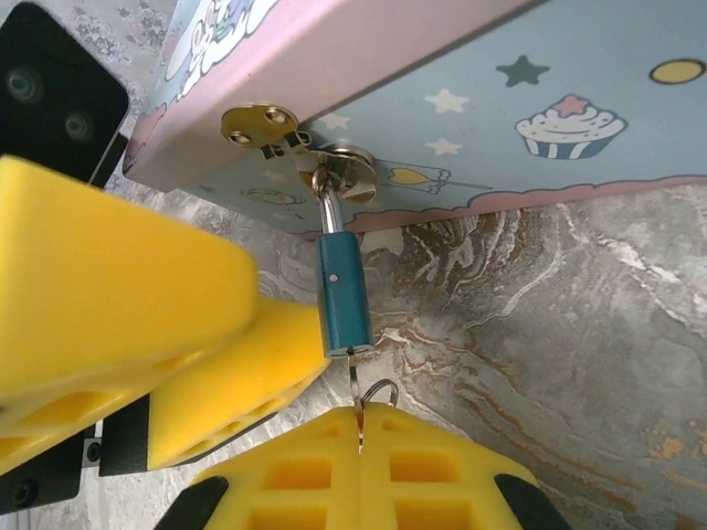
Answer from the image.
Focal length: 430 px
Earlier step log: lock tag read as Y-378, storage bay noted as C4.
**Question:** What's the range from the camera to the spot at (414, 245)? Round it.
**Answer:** 14 centimeters

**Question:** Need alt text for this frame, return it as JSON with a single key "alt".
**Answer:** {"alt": "Yellow robot gripper at the key of a teal padlock on a pastel decorated box"}

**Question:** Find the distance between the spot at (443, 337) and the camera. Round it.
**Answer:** 12 centimeters

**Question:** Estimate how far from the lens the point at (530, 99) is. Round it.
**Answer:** 7 centimeters

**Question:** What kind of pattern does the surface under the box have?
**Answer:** Marble-like swirls and veins

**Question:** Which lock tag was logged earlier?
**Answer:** Y-378

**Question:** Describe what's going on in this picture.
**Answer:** Yellow gripper fingers are at a key in a small teal padlock, which hangs from the metal latch of a pastel box decorated with cartoon drawings.

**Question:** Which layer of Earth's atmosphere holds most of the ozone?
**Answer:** The stratosphere

